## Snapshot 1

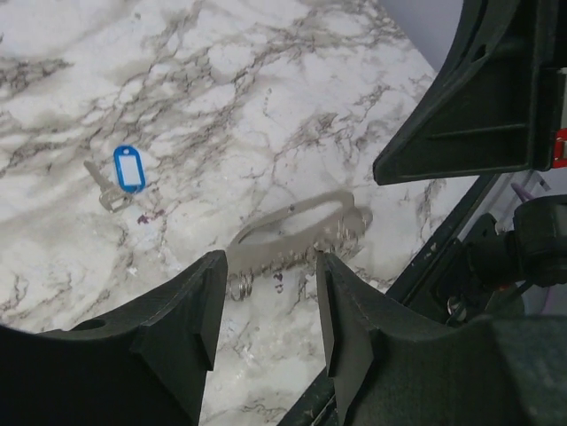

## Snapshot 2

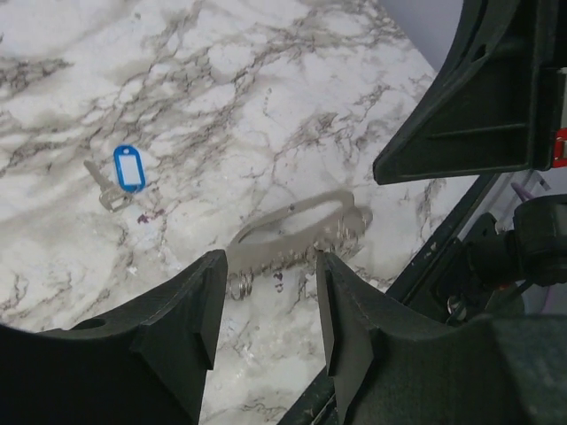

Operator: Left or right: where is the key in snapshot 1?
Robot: Left.
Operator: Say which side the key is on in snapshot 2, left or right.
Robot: Left.
